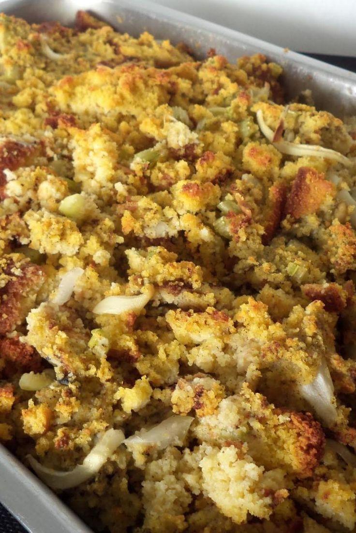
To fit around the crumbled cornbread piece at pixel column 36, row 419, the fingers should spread 13 mm.
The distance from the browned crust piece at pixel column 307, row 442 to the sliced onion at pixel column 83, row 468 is 103 mm.
